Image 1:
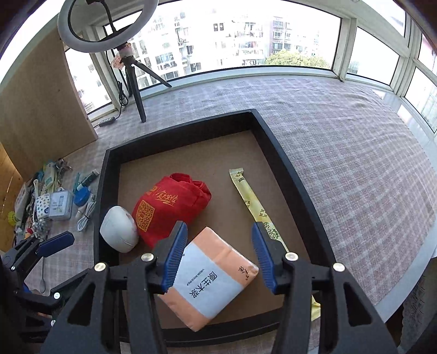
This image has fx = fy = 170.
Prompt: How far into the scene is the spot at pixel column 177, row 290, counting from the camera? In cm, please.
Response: 15.8

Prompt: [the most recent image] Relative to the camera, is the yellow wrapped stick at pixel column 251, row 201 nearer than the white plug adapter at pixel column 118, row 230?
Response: No.

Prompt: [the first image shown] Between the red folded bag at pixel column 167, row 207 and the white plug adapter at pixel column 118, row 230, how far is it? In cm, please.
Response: 7.9

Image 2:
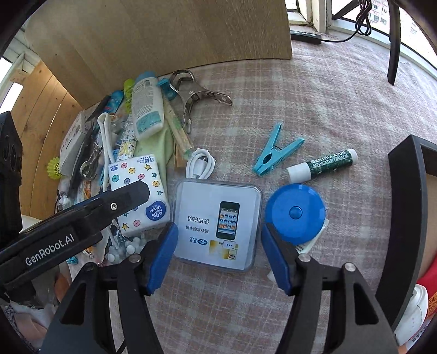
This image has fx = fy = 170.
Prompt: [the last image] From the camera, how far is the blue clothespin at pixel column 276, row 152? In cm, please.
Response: 13.9

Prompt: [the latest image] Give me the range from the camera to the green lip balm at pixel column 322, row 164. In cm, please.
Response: 12.1

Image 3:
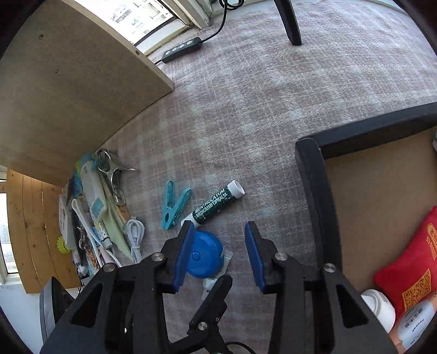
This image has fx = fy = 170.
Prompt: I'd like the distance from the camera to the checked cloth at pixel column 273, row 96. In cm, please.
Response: 14.5

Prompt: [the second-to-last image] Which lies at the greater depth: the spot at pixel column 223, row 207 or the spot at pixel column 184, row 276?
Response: spot at pixel column 184, row 276

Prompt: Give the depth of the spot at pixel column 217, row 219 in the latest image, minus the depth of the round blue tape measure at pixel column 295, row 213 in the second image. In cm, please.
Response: 4.5

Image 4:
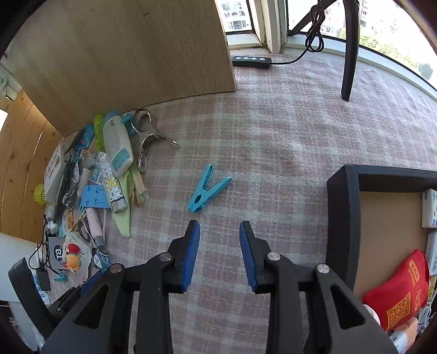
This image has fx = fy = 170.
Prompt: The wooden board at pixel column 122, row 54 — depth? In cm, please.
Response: 16.1

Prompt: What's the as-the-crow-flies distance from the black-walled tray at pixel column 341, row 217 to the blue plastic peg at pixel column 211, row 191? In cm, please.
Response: 13.0

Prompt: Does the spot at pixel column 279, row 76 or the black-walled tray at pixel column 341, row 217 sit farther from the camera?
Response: spot at pixel column 279, row 76

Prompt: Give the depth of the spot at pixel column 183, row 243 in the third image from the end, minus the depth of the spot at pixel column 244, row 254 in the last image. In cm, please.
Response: 2.7

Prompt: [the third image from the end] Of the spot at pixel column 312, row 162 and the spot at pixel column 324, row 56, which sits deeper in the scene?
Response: spot at pixel column 324, row 56

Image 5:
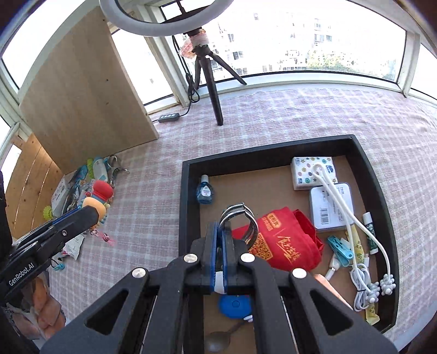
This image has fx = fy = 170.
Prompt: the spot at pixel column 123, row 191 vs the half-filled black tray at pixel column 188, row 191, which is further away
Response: spot at pixel column 123, row 191

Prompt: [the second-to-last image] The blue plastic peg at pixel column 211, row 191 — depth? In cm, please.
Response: 17.4

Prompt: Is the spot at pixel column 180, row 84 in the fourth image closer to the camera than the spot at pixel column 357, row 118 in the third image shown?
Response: No.

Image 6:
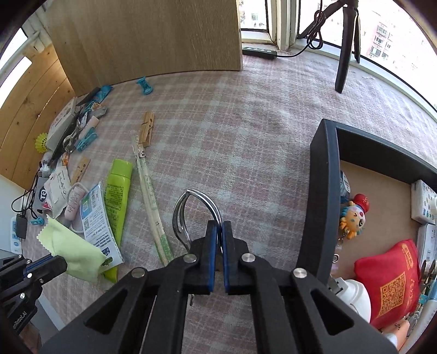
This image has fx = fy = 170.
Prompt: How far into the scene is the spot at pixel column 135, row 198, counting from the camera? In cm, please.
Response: 18.4

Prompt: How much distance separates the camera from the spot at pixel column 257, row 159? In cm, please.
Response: 17.6

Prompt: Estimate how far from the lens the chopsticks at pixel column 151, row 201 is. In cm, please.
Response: 17.4

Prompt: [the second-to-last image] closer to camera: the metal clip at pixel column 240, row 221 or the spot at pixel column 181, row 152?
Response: metal clip at pixel column 240, row 221

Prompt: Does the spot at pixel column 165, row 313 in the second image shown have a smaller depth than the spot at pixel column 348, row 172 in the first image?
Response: Yes.

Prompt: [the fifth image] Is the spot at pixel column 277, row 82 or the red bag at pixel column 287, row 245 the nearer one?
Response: red bag at pixel column 287, row 245

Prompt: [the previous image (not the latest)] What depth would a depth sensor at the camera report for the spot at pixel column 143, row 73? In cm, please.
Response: 38.9

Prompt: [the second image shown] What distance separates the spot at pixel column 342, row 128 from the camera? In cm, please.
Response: 13.4

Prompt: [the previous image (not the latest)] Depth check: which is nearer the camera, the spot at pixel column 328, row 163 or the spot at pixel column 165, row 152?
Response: spot at pixel column 328, row 163

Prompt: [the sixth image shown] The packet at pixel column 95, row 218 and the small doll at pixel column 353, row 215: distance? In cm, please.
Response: 28.0

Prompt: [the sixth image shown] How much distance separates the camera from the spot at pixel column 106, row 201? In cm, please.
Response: 17.4

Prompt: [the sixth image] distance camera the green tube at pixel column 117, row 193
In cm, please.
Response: 17.0

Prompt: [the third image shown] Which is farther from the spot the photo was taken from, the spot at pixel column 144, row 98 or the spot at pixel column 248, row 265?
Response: spot at pixel column 144, row 98

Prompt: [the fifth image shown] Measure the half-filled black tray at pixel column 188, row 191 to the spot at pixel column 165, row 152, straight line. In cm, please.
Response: 16.6

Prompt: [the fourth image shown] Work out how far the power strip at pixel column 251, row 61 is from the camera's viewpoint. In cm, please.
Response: 21.8

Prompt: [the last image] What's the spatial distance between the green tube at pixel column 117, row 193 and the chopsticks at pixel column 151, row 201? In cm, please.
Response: 4.4

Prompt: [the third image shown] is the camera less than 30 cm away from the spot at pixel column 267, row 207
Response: Yes.

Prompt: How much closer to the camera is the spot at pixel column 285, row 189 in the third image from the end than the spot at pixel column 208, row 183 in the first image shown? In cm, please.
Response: 11.7

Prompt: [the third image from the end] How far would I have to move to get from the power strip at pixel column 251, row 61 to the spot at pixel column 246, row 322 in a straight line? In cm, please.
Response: 36.0

